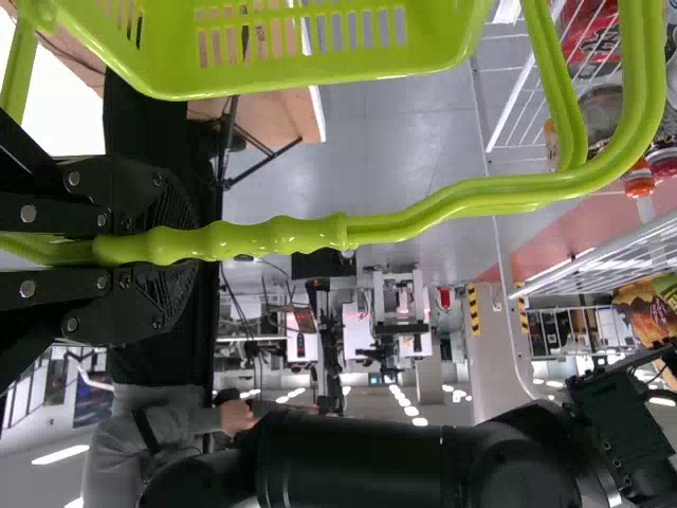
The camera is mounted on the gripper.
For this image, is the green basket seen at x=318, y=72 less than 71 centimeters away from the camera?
Yes

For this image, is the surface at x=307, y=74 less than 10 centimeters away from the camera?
No

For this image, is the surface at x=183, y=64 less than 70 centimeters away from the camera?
Yes

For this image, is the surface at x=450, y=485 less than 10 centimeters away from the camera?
No

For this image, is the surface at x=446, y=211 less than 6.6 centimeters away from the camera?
No

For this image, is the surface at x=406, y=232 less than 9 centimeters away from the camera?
No

